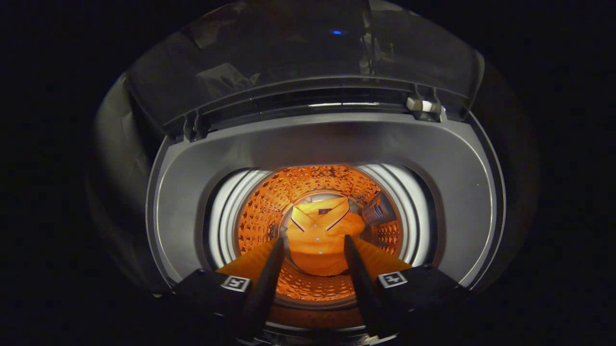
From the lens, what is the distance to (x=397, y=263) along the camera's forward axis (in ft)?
0.240

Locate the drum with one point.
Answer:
(262, 211)

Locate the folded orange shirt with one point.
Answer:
(320,235)

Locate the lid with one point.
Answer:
(298,62)

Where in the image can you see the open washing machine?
[317, 144]
